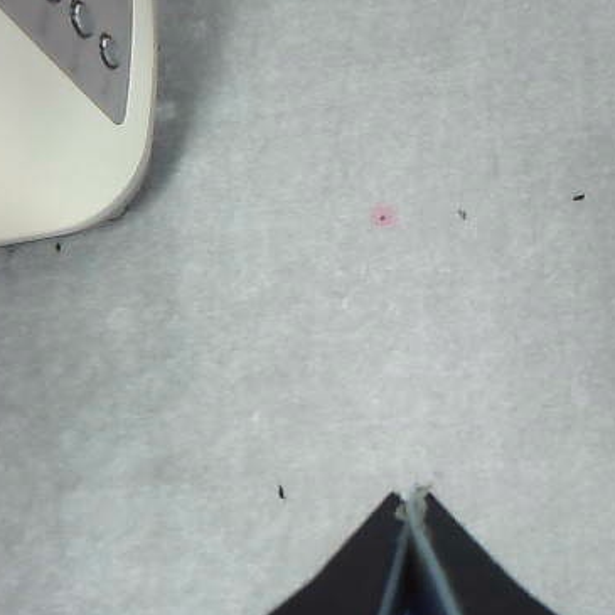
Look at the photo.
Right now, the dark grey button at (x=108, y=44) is 27.1cm from the gripper tips.
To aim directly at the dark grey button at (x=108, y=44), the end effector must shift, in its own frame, up.
